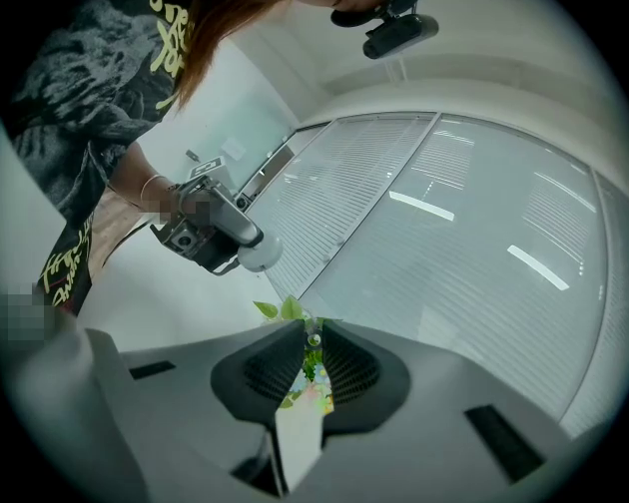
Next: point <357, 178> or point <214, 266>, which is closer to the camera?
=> Point <214, 266>.
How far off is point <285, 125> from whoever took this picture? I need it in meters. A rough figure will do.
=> 1.62 m.
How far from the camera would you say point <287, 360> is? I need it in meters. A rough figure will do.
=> 0.09 m.
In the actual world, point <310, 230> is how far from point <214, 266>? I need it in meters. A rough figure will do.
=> 0.61 m.
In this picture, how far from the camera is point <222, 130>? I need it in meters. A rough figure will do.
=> 1.30 m.
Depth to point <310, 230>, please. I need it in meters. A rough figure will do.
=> 0.77 m.
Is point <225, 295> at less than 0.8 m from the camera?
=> Yes.
